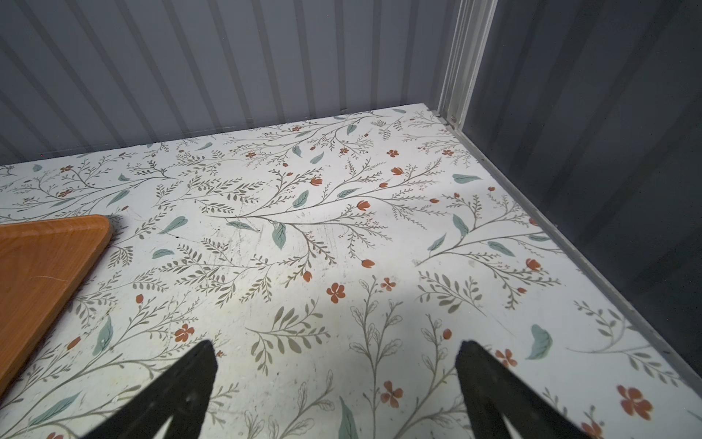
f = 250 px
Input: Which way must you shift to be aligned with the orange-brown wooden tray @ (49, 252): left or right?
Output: left
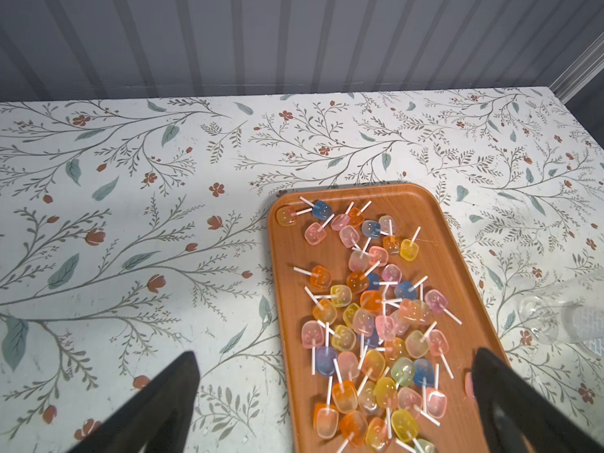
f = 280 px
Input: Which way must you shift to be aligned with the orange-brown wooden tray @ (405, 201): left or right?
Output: right
